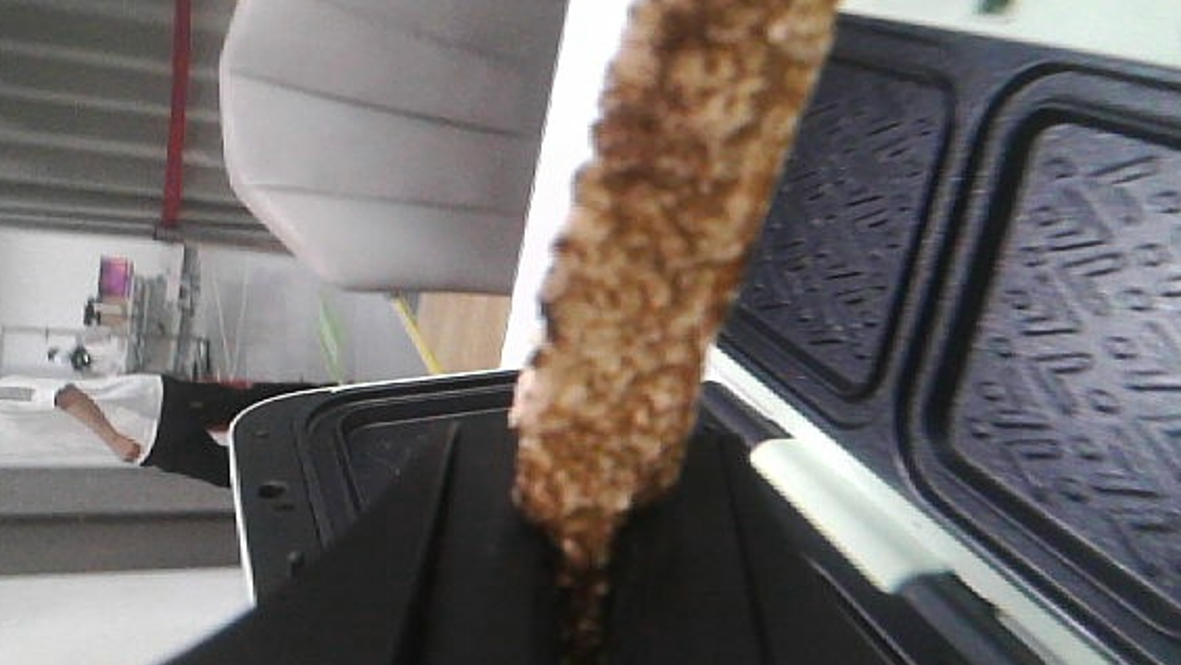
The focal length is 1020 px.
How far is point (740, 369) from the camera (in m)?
0.400
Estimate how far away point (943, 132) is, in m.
0.316
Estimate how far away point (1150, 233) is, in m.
0.255
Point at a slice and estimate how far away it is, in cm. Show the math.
Pixel: (703, 172)
Endpoints: (547, 264), (724, 316)
Span in pixels = √((724 - 547)² + (316 - 264)²) = 184 px
True span ≈ 1.6 cm
Distance from the camera = focal length · true span / span in pixels = 1020 · 1.6 / 184 = 8.9 cm
